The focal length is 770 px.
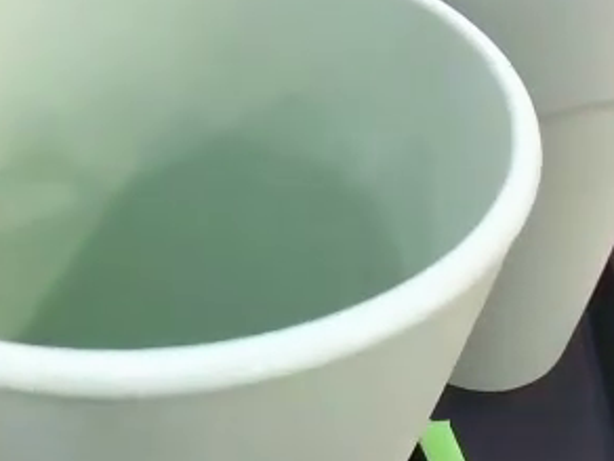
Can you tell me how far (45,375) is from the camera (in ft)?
0.17

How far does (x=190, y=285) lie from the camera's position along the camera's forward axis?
0.14 meters

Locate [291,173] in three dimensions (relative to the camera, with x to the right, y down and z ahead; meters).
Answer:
(-0.003, -0.009, 0.127)

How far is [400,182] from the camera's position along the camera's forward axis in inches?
4.36

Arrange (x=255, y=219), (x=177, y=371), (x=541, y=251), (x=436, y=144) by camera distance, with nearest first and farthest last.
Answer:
(x=177, y=371)
(x=436, y=144)
(x=255, y=219)
(x=541, y=251)

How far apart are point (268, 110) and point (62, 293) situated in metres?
0.05

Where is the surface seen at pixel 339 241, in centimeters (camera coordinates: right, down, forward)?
(0.5, 0.2, 12.7)

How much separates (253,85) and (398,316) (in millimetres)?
71

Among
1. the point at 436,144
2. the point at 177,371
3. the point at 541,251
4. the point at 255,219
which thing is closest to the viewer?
the point at 177,371

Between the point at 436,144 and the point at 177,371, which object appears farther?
the point at 436,144

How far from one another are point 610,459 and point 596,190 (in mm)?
80

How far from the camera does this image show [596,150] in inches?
6.13

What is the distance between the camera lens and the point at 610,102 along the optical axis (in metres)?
0.15

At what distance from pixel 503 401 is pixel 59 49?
0.16 metres

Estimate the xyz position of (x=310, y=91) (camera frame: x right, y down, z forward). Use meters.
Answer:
(0.001, -0.021, 0.117)

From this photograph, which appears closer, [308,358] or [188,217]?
[308,358]

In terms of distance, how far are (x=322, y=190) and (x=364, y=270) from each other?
0.01m

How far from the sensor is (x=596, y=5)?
5.09 inches

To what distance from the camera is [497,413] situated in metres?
0.21

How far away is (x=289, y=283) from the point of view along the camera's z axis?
0.452 ft

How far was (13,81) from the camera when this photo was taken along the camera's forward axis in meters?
0.11

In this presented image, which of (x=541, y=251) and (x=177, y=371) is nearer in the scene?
(x=177, y=371)

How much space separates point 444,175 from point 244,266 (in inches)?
2.05
